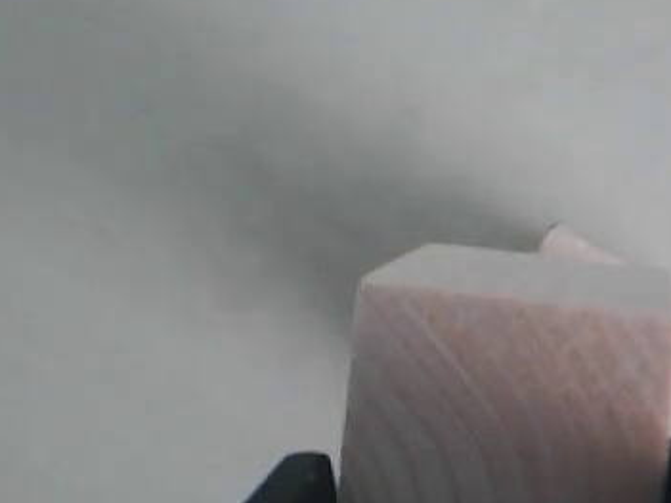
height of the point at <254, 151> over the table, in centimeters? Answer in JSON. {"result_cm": 0.0}
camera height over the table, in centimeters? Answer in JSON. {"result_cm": 35.9}
